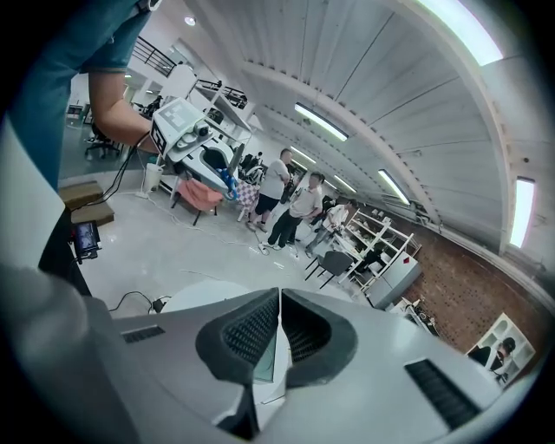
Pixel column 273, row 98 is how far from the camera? approximately 360.7 centimeters
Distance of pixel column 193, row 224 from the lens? approximately 229.4 centimeters
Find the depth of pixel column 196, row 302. approximately 51.9 centimeters
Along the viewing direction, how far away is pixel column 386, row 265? approximately 350.0 centimeters
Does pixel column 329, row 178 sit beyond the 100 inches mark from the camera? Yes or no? yes
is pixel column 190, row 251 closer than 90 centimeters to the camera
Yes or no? no
